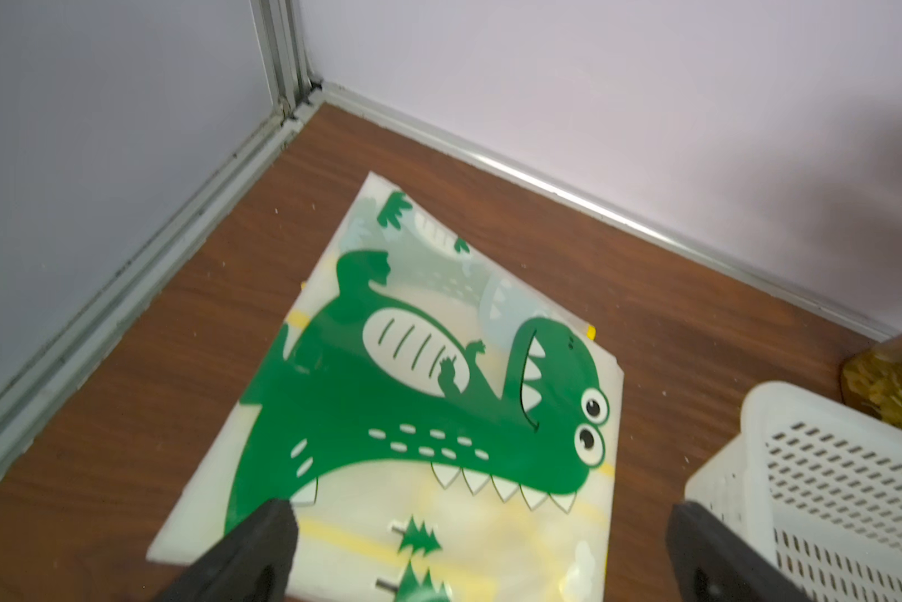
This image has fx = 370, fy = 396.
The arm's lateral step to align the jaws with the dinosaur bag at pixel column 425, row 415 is 34 millimetres left.
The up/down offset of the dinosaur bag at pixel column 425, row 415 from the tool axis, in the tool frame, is 68 millimetres down.
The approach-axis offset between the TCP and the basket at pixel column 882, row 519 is 112 millimetres.
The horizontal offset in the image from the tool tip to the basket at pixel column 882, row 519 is 292 millimetres right.
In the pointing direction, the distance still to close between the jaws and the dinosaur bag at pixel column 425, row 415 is 102 millimetres.
